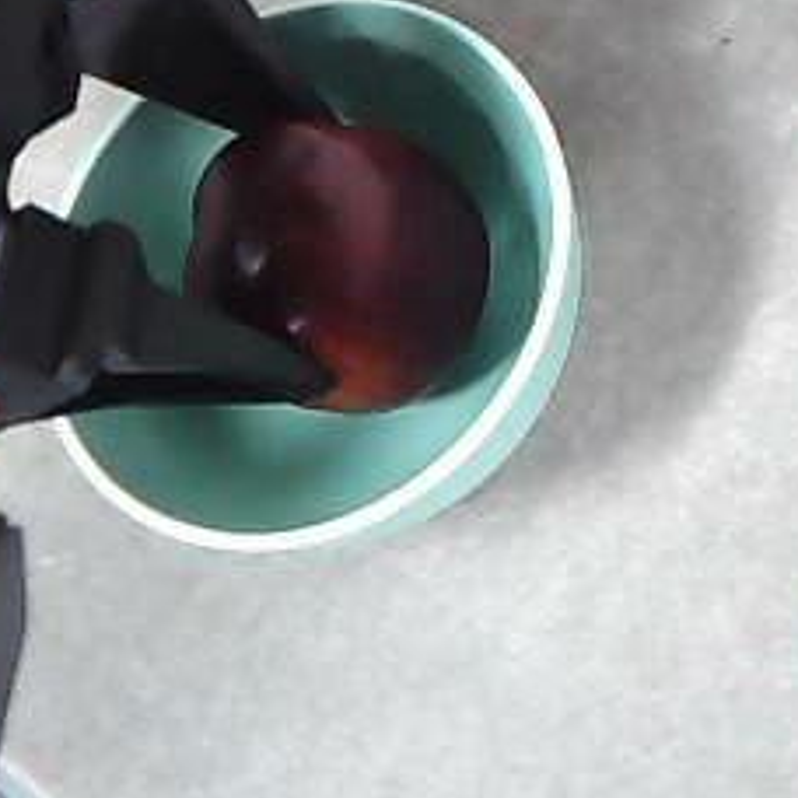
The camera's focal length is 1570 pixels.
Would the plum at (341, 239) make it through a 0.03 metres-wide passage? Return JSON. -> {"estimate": false}
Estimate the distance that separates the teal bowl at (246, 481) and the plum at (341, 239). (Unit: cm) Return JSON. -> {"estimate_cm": 6.3}
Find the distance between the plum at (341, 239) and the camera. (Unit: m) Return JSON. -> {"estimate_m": 0.299}
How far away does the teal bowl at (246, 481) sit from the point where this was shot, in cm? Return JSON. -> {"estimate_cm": 32.9}
